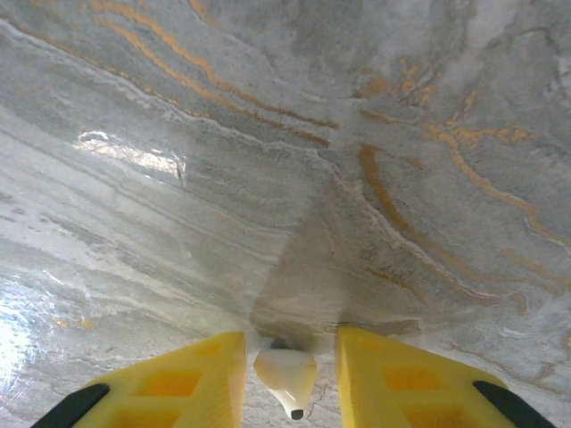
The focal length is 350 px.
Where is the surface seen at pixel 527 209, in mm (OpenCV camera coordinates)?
(48, -1, 69)

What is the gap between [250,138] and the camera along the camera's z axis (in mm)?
64

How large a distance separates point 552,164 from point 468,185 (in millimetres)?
15

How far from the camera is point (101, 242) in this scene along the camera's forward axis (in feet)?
0.260

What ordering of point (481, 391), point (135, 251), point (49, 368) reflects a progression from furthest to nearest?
1. point (49, 368)
2. point (135, 251)
3. point (481, 391)

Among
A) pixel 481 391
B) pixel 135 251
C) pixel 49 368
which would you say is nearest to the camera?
pixel 481 391

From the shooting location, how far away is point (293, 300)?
8.6 cm

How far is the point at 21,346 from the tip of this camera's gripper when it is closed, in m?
0.080

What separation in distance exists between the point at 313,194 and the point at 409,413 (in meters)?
0.042

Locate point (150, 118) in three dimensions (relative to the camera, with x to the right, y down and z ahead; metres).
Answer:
(-0.025, -0.017, 0.063)

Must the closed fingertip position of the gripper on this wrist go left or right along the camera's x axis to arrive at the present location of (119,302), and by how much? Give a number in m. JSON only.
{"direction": "left", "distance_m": 0.044}

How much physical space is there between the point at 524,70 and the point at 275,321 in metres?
0.074

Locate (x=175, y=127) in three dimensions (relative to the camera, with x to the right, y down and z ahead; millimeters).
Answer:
(-20, -16, 64)

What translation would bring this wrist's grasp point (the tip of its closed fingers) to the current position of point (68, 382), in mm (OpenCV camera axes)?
(-72, 19, 18)

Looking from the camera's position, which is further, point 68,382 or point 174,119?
point 68,382

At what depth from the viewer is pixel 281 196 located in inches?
2.77

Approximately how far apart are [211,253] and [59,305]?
0.047 metres

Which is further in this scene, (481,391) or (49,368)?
(49,368)

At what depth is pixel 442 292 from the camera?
0.271ft

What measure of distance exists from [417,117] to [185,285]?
0.064 metres

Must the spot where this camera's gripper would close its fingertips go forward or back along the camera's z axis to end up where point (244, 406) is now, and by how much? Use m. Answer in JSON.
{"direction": "forward", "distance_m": 0.021}

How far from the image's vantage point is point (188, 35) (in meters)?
0.055

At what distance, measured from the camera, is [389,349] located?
0.250 feet

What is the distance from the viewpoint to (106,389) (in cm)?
6.3

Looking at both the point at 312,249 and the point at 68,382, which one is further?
the point at 68,382

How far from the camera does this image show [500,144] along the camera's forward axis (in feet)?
0.204
